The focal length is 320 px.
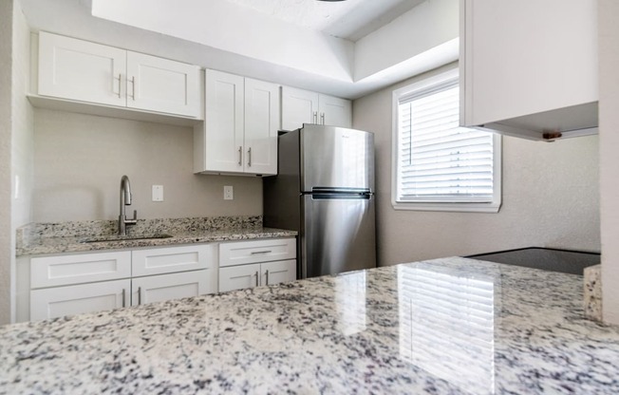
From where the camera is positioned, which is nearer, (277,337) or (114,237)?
(277,337)

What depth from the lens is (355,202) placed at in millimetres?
2619

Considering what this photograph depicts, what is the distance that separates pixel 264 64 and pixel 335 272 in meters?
1.62

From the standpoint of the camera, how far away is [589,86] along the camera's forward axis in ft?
2.17

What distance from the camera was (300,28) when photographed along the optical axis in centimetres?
243

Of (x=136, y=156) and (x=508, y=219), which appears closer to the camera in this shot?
(x=508, y=219)

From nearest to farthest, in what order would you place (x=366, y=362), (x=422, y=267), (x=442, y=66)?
(x=366, y=362), (x=422, y=267), (x=442, y=66)

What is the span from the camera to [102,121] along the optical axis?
231 centimetres

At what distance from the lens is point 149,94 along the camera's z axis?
217 cm

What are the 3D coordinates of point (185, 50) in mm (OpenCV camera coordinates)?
(-810, -959, 2115)

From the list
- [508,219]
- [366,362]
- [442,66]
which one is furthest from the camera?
[442,66]

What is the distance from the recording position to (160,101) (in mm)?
2213

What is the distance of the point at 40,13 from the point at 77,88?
394 mm

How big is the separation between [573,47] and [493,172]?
4.93 ft

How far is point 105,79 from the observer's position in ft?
6.64

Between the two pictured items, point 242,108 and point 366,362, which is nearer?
point 366,362

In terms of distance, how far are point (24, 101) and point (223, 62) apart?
1178 millimetres

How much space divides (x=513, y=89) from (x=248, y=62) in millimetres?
1895

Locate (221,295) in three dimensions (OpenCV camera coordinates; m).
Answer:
(-0.21, 0.23, 0.77)

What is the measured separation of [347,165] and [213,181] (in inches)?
45.0

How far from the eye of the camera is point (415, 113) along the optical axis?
2.60m

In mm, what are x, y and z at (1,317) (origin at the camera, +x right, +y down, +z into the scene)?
(-1490, 581, 1564)

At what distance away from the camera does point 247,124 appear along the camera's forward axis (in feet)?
8.44
